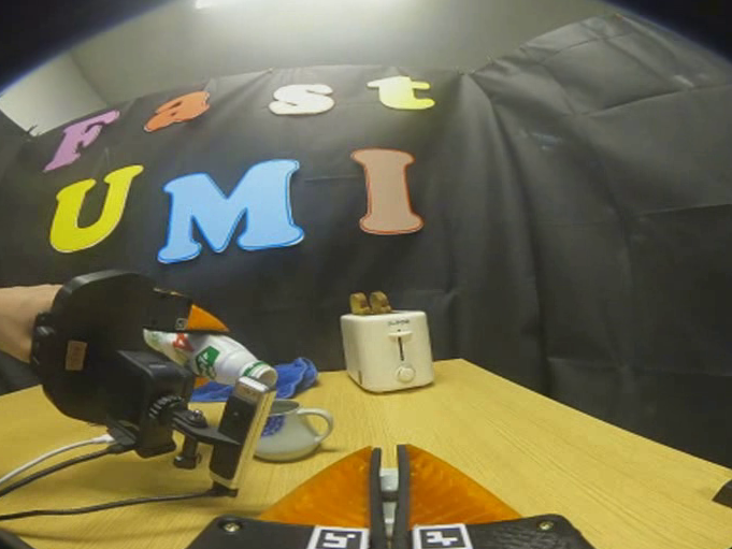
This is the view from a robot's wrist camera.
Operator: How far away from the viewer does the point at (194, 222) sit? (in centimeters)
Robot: 74.3
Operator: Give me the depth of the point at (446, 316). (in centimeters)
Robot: 80.8
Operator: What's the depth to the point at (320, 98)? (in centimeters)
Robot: 96.0
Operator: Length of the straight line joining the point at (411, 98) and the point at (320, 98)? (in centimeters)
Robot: 28.4
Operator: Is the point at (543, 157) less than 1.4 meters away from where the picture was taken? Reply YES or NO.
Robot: YES
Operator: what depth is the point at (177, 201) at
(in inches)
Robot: 29.7
